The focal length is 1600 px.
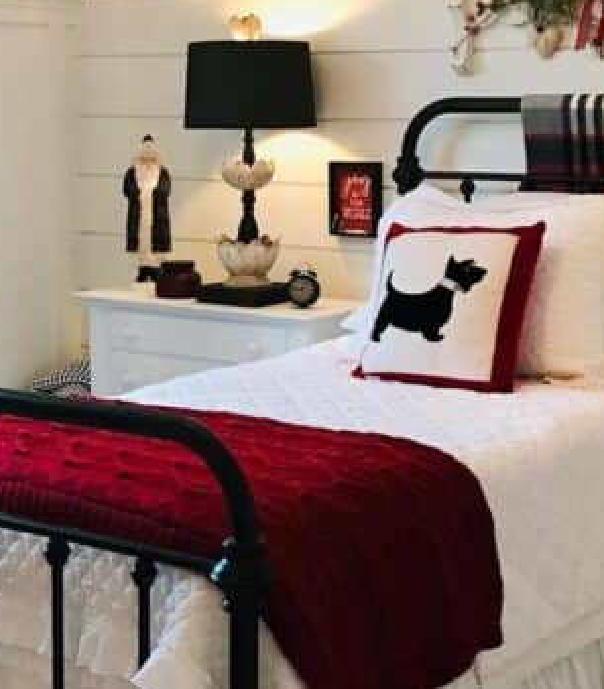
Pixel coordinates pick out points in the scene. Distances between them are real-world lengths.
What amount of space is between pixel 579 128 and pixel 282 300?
100 cm

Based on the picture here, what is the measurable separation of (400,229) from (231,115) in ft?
2.78

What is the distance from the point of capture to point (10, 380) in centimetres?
510

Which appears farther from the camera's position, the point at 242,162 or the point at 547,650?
the point at 242,162

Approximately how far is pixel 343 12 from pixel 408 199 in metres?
0.84

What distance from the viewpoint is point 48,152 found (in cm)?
513

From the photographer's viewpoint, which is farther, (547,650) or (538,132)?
(538,132)

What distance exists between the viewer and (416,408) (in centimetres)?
324

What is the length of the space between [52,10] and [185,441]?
10.3 ft

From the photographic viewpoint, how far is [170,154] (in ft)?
16.5

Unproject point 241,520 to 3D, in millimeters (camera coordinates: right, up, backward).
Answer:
(-85, -243, -2238)

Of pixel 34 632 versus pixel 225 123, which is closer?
pixel 34 632

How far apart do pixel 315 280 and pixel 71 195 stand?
1109 millimetres

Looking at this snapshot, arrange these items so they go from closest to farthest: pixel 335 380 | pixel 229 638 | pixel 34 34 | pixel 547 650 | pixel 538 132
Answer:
pixel 229 638 < pixel 547 650 < pixel 335 380 < pixel 538 132 < pixel 34 34

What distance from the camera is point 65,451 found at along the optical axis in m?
2.70

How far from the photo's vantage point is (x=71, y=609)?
2.52 m

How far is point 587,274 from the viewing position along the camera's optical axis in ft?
11.5

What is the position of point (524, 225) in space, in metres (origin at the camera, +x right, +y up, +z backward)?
(0.50, 0.27, -3.59)

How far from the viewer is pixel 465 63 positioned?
4326 millimetres

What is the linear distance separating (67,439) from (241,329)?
167 cm

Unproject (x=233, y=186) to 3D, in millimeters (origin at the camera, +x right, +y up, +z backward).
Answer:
(-204, 469, -4706)

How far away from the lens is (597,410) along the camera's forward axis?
322cm

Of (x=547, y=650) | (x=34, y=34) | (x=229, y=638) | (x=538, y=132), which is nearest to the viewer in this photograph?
(x=229, y=638)
